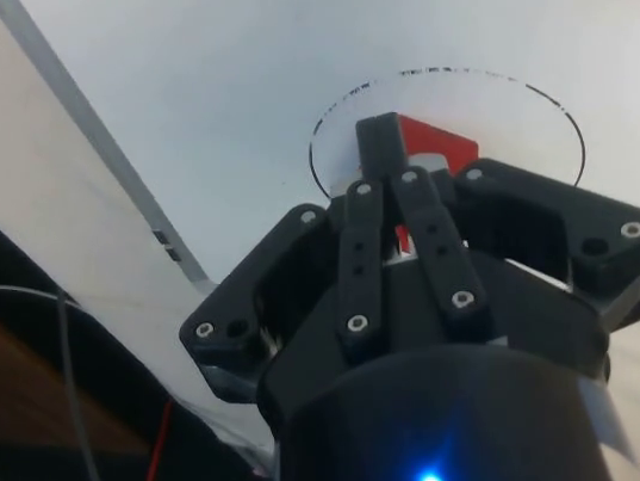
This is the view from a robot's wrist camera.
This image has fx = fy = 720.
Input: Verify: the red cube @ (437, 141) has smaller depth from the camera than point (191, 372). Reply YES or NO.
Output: YES.
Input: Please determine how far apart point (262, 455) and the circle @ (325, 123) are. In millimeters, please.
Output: 710mm.
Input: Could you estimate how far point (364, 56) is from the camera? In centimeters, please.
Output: 35.4cm.
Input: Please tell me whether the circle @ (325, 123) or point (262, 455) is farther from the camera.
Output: Point (262, 455).
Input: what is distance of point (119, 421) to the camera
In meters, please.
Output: 1.103m.
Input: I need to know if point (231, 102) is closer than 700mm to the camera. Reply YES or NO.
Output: YES.
